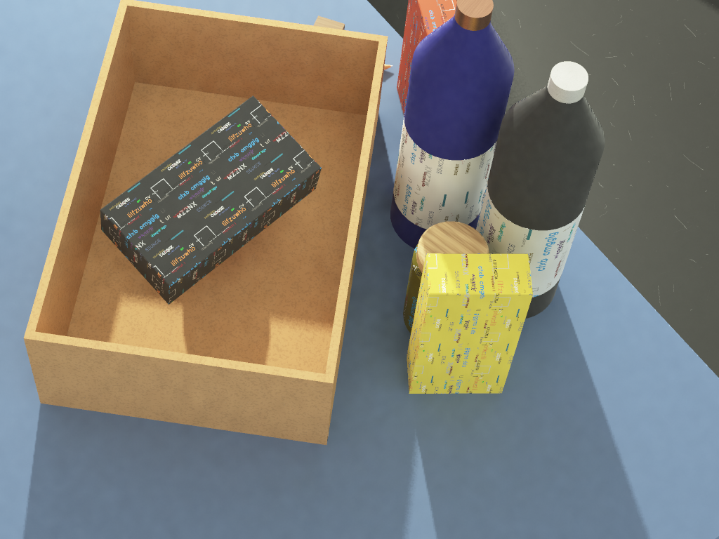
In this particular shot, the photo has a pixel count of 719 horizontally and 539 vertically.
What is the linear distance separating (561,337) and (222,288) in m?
0.324

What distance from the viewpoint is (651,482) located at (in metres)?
1.350

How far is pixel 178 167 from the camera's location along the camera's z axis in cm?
133.5

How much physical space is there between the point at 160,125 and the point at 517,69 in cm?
131.5

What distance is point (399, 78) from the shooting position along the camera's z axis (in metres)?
1.545

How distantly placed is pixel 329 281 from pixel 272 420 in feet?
0.571

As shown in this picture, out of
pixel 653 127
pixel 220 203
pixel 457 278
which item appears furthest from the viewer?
pixel 653 127

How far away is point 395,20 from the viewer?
2.763 metres

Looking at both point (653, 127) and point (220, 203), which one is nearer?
point (220, 203)

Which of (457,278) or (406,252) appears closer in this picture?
(457,278)

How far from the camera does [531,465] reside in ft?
4.433

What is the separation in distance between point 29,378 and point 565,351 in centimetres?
49.6

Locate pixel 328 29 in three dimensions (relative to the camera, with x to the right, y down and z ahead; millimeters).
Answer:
(-29, -231, 1448)

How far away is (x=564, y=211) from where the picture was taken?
4.197 feet

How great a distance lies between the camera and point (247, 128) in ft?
4.455

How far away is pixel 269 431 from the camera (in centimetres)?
134.1

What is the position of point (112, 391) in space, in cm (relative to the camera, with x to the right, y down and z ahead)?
(-21.5, 10.6, 131.3)
